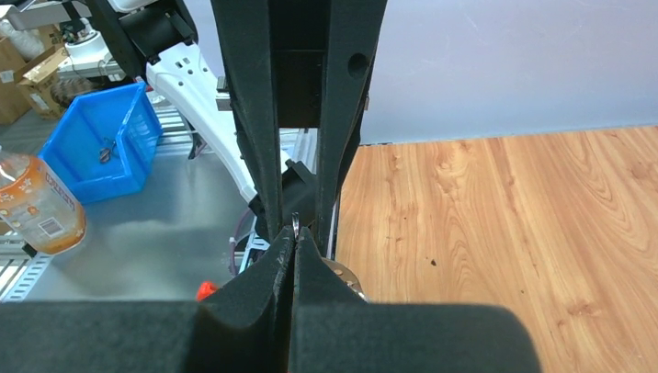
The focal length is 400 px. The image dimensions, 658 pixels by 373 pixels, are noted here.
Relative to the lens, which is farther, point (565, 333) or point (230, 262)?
point (230, 262)

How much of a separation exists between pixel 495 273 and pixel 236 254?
351mm

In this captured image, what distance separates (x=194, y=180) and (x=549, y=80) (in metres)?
0.64

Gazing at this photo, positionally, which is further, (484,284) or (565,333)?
(484,284)

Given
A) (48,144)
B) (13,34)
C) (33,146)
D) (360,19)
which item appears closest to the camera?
(360,19)

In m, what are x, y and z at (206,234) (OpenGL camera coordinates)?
(-0.193, -0.076, -0.614)

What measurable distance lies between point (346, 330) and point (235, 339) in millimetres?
17

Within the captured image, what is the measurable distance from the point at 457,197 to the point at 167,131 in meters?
0.62

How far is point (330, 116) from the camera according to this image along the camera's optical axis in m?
0.15

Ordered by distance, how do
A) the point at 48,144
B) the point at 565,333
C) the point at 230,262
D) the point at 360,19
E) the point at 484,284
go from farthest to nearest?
the point at 48,144 → the point at 230,262 → the point at 484,284 → the point at 565,333 → the point at 360,19

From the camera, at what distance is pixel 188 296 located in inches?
21.06

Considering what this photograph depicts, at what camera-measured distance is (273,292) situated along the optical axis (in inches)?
3.34

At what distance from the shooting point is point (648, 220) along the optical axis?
517 millimetres

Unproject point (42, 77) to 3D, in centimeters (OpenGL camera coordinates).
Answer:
(-198.1, 75.3, -262.1)

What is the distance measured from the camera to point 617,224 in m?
0.52

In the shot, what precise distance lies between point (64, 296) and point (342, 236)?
0.42m

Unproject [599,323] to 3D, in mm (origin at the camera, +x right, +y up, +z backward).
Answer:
(289, -147, -432)

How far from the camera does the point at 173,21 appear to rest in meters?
0.44

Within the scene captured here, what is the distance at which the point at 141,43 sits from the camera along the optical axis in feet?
1.39

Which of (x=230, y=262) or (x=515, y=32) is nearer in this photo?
(x=230, y=262)

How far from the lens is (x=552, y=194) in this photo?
572mm

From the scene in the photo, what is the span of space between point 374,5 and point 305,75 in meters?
0.04

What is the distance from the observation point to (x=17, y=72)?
2.88 metres
